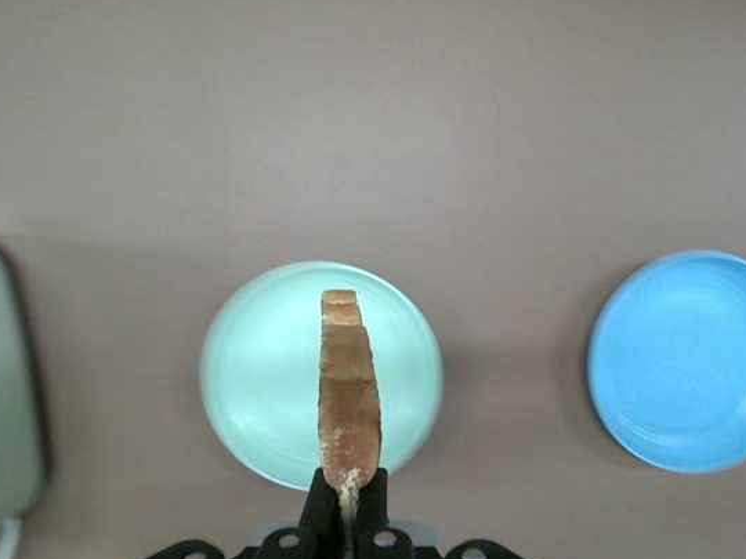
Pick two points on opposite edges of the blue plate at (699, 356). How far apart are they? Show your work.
True size ≈ 20.2 cm
Opposite edges: (698, 251), (698, 472)
Apparent size = 472 - 251 = 221 px
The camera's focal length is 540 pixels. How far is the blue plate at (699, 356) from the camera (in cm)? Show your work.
Depth = focal length * true size / apparent size = 540 * 20.2 / 221 = 49.4 cm
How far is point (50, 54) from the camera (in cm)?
44.5
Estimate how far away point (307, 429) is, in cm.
48.1
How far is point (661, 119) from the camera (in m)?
0.47
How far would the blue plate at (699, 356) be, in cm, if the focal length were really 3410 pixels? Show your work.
Depth = focal length * true size / apparent size = 3410 * 20.2 / 221 = 311.7 cm
